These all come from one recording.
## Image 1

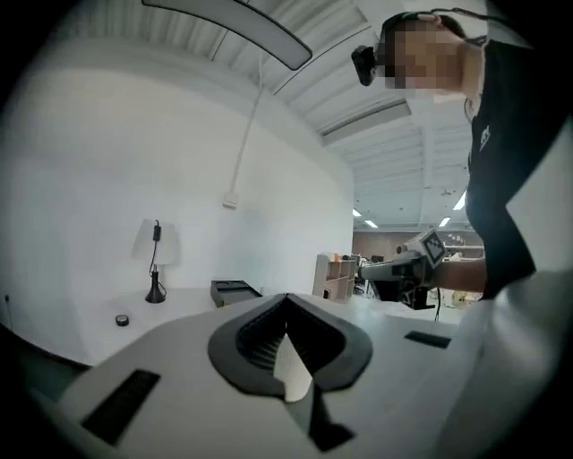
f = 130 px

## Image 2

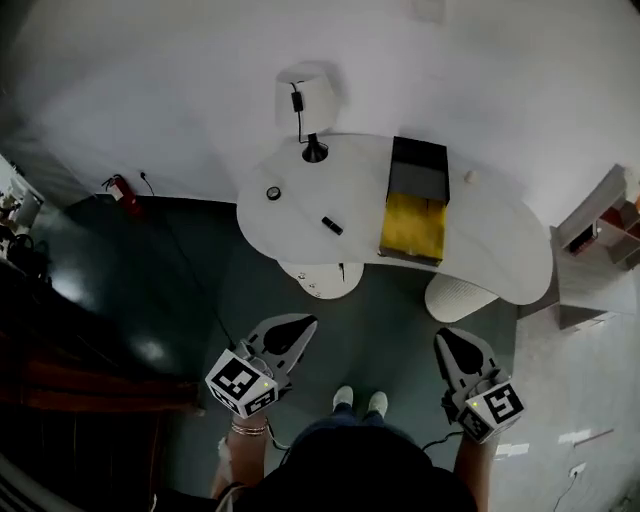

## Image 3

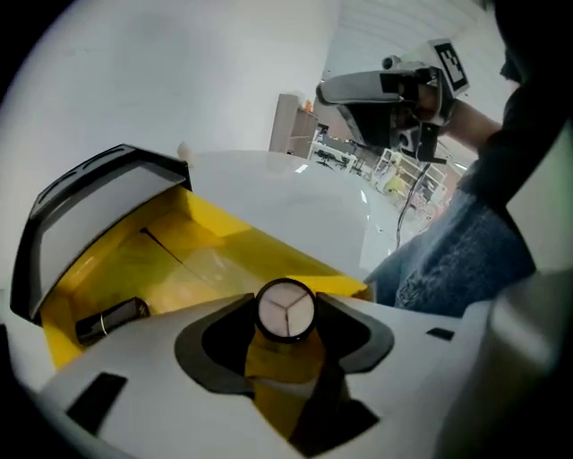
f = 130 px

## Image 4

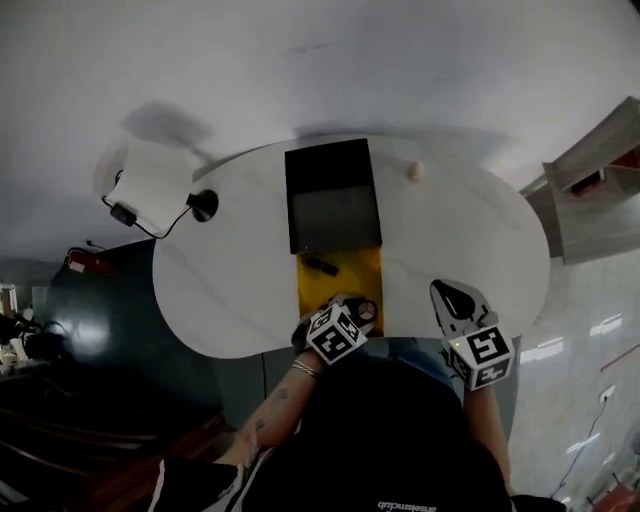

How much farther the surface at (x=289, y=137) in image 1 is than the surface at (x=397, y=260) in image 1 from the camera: 1.00 metres.
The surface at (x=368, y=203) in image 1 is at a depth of 3.63 metres.
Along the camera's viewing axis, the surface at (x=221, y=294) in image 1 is 0.59 metres out.
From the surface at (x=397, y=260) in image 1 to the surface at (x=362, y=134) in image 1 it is 1.67 metres.
